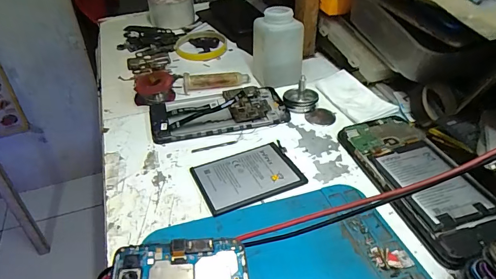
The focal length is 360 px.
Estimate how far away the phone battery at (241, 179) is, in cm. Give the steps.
Opposite edges: (200, 193), (291, 161)
True size ~ 9.2 cm
Size in the image = sqrt((291 - 200)**2 + (193 - 161)**2) = 96 px
Depth = focal length * true size / size in the image = 360 * 9.2 / 96 = 34.5 cm
